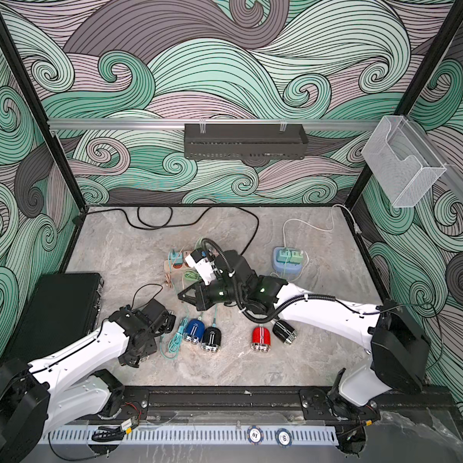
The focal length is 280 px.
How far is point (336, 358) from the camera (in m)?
0.83
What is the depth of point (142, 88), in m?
0.90
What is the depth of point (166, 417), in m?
0.74
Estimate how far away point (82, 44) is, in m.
0.81
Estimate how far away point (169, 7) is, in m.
0.73
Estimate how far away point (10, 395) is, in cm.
46.0
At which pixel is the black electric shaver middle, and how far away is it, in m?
(212, 339), 0.835 m
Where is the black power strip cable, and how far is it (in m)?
(156, 217), 1.203 m
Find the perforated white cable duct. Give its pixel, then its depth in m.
(231, 435), 0.713 m
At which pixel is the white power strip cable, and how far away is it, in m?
(358, 230), 1.189 m
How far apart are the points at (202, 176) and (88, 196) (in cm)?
52.0
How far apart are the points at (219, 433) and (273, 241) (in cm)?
66.3
